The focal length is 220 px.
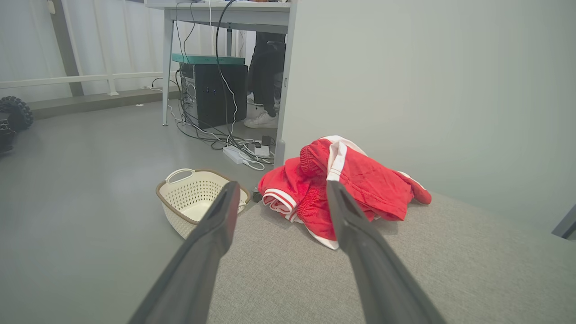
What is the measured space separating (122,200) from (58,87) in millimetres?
1498

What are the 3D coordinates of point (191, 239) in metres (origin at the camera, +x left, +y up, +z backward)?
(0.033, -0.023, -0.074)

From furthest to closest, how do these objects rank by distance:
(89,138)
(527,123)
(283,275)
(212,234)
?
(89,138) → (527,123) → (283,275) → (212,234)

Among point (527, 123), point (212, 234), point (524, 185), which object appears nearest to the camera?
point (212, 234)

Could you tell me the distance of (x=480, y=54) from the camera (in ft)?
1.889

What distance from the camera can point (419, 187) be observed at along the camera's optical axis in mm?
392

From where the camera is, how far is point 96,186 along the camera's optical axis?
89.9 cm

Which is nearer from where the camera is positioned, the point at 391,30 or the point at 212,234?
the point at 212,234

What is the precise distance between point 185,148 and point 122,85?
3.998 ft

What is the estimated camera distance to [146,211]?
814 mm

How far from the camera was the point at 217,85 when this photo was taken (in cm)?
153.9

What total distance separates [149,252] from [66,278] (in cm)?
20.2

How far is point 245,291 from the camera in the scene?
0.825ft

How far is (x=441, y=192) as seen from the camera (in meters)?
0.744

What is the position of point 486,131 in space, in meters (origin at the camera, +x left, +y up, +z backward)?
(-0.572, 0.119, -0.628)

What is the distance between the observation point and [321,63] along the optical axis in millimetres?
787

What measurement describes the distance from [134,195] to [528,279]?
1.130 meters

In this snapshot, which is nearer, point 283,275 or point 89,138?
point 283,275

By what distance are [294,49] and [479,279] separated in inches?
32.77

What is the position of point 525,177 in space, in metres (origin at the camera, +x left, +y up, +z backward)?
(-0.682, -0.016, -0.613)

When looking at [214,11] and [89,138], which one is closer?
[214,11]

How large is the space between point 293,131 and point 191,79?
2.988 ft

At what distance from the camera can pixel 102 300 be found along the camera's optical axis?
20.46 inches
